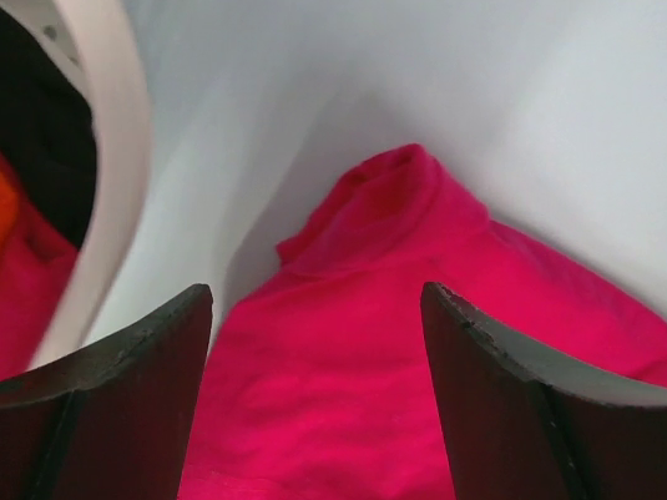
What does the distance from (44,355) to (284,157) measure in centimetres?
11.3

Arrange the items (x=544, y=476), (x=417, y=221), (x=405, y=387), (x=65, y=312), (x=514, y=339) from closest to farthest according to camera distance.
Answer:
(x=544, y=476), (x=514, y=339), (x=65, y=312), (x=417, y=221), (x=405, y=387)

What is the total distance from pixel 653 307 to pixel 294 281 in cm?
17.0

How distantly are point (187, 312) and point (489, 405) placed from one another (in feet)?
0.243

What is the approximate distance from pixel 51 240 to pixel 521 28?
0.590ft

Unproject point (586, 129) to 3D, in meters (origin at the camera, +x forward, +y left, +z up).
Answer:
(0.203, -0.105, 0.050)

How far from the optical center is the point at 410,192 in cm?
19.1

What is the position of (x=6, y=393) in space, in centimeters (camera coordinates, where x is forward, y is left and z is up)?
(6.8, 4.6, -2.0)

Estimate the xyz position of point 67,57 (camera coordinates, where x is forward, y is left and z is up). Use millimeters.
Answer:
(159, 90, 65)

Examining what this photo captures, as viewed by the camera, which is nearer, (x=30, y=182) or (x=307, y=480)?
(x=30, y=182)

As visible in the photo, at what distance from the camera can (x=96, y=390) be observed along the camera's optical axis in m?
0.074

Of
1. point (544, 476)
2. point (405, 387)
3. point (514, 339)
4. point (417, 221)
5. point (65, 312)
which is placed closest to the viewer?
point (544, 476)

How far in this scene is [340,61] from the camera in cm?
18.7

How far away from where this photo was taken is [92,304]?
0.125 metres

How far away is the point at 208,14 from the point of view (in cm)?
17.8

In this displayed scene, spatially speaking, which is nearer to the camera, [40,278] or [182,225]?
[40,278]

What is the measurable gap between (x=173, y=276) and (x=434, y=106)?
0.132m

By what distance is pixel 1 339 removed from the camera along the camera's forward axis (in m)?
0.122

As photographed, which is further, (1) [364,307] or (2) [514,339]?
(1) [364,307]

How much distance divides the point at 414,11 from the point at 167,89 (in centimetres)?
10.0

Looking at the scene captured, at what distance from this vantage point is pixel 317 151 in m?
0.198

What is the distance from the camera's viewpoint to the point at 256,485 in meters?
0.248

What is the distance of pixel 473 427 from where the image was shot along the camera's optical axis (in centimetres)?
10.4
